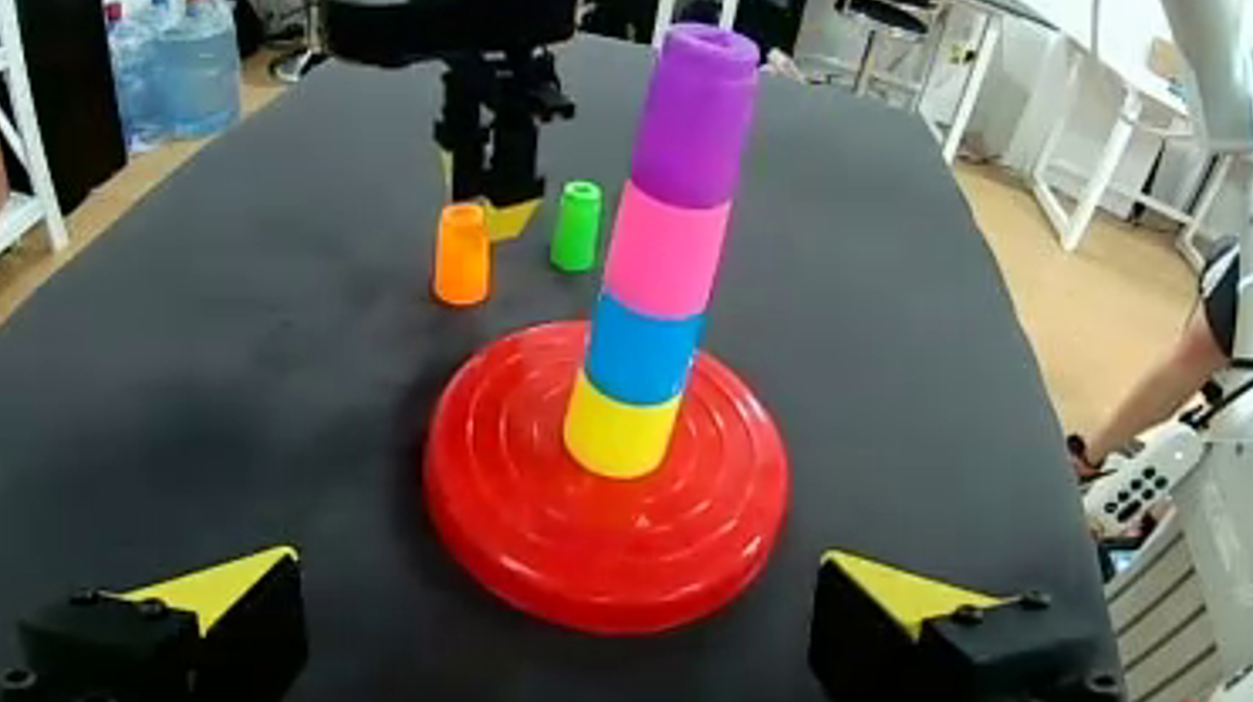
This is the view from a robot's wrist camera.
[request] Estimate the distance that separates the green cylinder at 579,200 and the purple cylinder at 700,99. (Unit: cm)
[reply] about 23.3cm
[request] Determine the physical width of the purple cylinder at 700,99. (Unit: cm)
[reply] about 3.4cm
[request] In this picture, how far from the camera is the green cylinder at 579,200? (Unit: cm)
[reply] about 44.0cm
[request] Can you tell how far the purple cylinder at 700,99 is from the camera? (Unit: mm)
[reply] about 209mm
